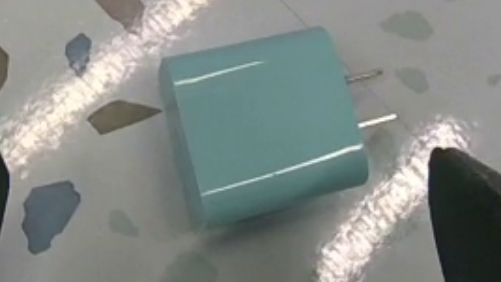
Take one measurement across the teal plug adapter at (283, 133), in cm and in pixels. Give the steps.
Actual span ~ 4.0 cm
Endpoints: (263, 39), (298, 203)
Span in pixels = sqrt((298 - 263)**2 + (203 - 39)**2) = 168 px
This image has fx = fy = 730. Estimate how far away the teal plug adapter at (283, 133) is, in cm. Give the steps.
Depth = focal length * actual span / span in pixels = 730 * 4.0 / 168 = 17.4 cm
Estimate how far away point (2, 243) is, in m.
0.178
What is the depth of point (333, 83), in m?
0.178
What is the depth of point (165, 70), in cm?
17.6
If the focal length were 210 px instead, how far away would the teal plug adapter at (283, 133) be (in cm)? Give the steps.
Depth = focal length * actual span / span in pixels = 210 * 4.0 / 168 = 5.0 cm
